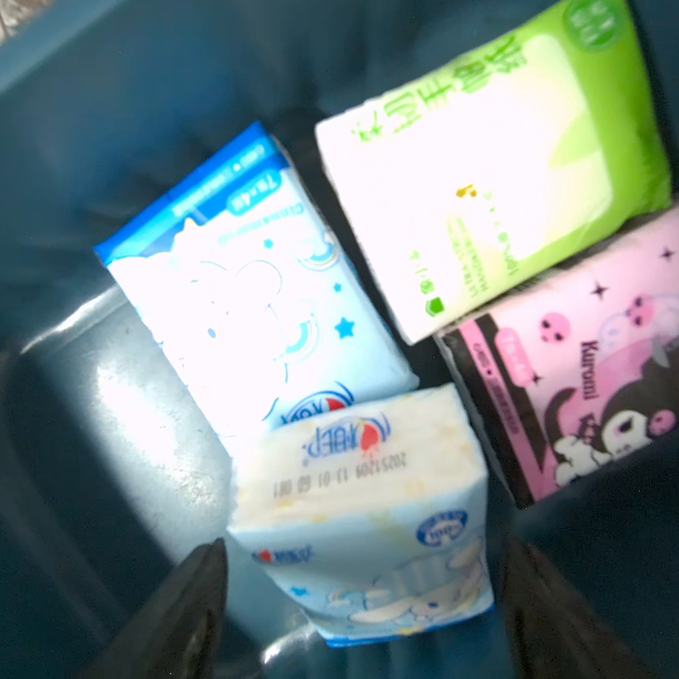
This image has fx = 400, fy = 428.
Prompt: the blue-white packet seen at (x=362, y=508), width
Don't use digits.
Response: Five centimetres

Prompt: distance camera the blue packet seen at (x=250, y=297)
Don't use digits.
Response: Ten centimetres

